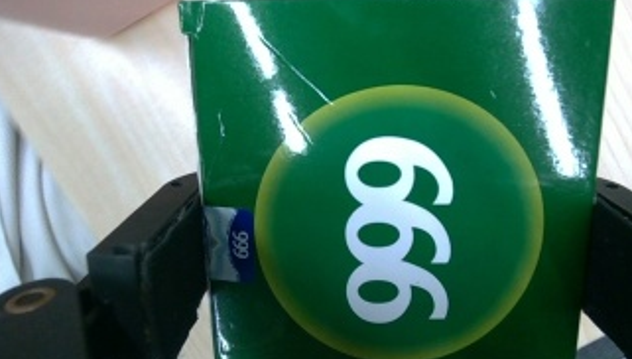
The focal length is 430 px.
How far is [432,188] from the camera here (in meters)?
0.075

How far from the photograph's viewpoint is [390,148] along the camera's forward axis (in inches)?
2.92

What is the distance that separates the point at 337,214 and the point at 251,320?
0.028m

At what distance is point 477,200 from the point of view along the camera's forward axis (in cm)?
7.5

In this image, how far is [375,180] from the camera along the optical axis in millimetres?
76

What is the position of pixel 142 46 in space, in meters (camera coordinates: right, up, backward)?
(-0.099, 0.077, -0.250)

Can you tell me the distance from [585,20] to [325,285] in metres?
0.064

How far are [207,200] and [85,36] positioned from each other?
19.5 centimetres

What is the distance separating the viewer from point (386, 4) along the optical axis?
0.224 ft

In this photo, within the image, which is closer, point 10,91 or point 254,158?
point 254,158

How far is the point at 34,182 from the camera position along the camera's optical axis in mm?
341

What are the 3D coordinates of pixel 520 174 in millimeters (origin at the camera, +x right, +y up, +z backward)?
(36, 1, -73)

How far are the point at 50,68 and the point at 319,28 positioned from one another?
0.245 meters

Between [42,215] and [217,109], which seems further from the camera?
[42,215]

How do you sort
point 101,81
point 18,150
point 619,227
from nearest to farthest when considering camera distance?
1. point 619,227
2. point 101,81
3. point 18,150

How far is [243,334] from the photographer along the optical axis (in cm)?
8.6

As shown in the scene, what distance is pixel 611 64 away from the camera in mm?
233

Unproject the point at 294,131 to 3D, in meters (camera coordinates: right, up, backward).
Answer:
(-0.004, 0.009, -0.076)

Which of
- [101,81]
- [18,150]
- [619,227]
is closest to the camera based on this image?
[619,227]

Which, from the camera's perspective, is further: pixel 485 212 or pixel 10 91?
pixel 10 91

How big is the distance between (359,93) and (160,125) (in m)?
0.211

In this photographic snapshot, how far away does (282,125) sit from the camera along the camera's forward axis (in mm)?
76
